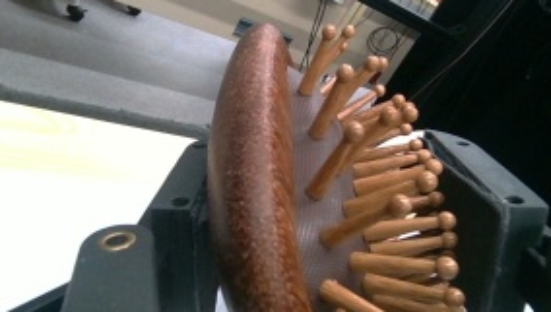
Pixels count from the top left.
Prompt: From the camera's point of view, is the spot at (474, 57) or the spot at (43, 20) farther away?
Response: the spot at (43, 20)

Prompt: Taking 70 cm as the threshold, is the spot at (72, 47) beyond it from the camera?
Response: yep

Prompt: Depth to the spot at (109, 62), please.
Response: 153 cm

